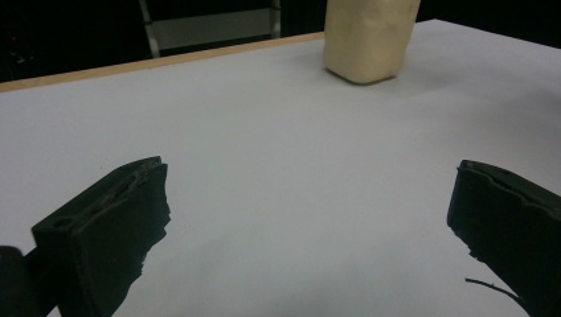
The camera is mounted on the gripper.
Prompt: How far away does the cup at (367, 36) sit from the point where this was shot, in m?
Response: roughly 0.308m

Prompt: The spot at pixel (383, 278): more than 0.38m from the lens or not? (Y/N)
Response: N

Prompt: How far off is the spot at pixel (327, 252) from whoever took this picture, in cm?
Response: roughly 16.8cm

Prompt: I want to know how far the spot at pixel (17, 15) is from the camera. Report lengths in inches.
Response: roughly 53.2in

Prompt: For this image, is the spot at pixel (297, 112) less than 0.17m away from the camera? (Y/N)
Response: N

